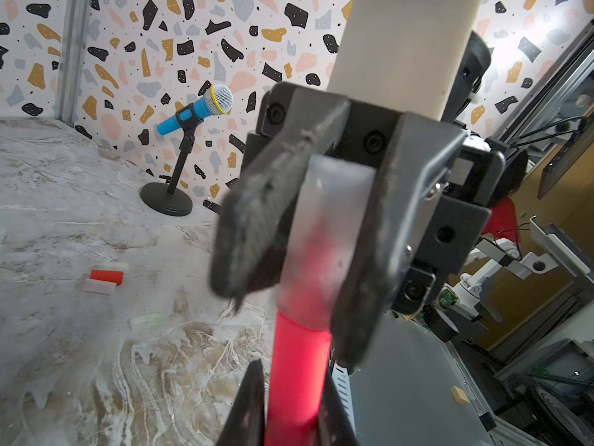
does pixel (551,98) sit further than 98 cm away from the lens no
does pixel (473,235) sit further than 4.3 cm away from the lens yes
does pixel (547,121) sit further than 20 cm away from the lens yes
does pixel (218,30) sit further than 100 cm away from the lens no
does pixel (271,50) sit further than 89 cm away from the lens no
